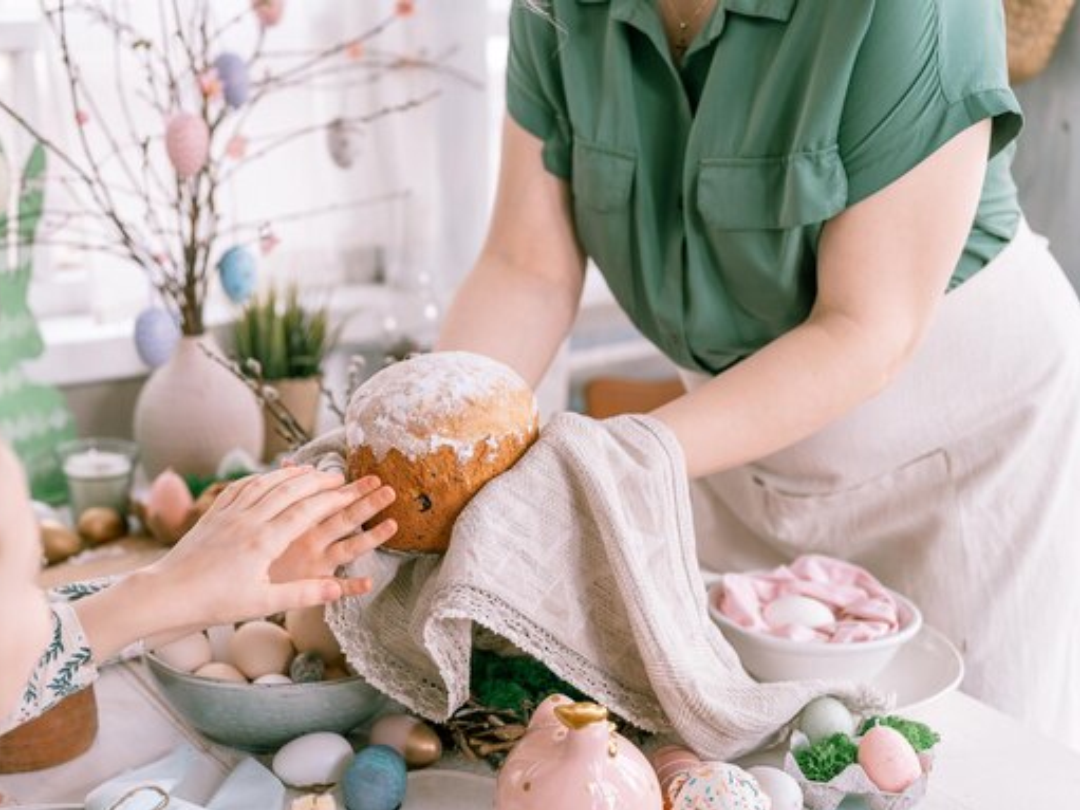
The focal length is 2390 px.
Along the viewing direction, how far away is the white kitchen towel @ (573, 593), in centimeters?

183.6 cm.

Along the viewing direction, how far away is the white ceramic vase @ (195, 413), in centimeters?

249.1 cm.

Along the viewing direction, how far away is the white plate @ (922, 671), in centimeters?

205.0 cm.

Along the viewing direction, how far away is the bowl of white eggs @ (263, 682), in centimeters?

190.7 cm.

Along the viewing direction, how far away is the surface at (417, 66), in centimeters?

295.6 cm.

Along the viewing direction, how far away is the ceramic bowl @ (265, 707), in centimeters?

187.9 cm.

